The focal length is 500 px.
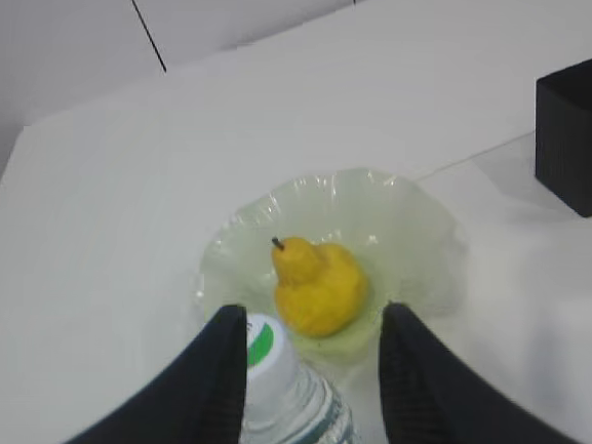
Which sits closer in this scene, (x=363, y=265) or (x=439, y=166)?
(x=363, y=265)

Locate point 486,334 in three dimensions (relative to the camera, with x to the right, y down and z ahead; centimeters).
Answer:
(14.2, 8.4, 37.9)

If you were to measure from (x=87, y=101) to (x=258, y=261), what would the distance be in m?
0.719

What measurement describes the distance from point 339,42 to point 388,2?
0.170 m

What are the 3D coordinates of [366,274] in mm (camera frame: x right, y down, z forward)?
(64, 47, 454)

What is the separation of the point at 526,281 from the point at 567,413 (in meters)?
0.111

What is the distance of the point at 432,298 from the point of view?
417mm

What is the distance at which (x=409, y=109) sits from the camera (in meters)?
0.653

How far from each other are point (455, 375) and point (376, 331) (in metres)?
0.324

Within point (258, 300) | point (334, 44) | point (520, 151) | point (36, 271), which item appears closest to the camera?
point (258, 300)

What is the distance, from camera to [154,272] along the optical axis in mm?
552

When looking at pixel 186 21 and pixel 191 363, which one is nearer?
pixel 191 363

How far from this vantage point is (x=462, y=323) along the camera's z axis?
392mm

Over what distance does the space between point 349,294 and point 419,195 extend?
0.114 meters

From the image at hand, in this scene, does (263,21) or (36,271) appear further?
(263,21)

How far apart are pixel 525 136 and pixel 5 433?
22.58 inches

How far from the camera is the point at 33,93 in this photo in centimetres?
98.8

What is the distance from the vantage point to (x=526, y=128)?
55.0 centimetres

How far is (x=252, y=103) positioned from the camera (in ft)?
2.644

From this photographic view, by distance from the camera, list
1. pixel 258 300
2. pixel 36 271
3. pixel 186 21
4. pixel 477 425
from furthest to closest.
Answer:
pixel 186 21
pixel 36 271
pixel 258 300
pixel 477 425

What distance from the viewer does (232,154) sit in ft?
2.295

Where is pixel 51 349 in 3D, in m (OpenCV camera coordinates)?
(-0.240, 0.125, 0.509)

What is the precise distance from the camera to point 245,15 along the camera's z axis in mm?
983
